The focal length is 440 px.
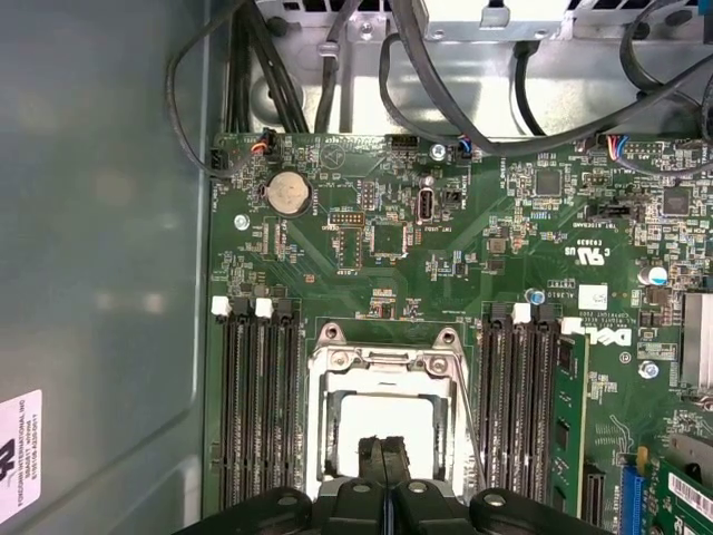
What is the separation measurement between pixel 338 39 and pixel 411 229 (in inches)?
4.17

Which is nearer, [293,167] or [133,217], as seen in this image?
[133,217]

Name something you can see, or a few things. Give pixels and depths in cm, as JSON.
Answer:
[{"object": "cpu", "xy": [384, 421], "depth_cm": 20.5}, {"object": "motherboard", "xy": [446, 245], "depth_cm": 21.0}, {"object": "bare case wall", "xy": [101, 279], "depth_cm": 14.2}]

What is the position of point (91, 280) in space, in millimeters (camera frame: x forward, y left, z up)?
(137, 82, -3)

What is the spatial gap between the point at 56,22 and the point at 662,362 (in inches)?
10.38

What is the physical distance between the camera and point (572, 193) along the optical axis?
0.206 m

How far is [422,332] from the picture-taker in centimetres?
21.1

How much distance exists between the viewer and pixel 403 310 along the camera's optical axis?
0.212 meters

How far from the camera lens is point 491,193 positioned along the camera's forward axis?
0.209 meters

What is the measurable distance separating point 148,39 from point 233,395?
15.6 centimetres

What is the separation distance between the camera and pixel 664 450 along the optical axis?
201 mm

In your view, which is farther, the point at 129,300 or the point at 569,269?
the point at 569,269

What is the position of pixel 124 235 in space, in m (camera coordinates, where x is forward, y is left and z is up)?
(0.154, 0.080, 0.013)

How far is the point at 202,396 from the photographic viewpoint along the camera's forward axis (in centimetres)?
22.0

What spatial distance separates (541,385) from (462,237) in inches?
3.04

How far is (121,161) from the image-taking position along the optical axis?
15.1cm

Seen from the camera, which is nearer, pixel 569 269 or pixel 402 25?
pixel 402 25

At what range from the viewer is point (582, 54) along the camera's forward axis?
218 millimetres
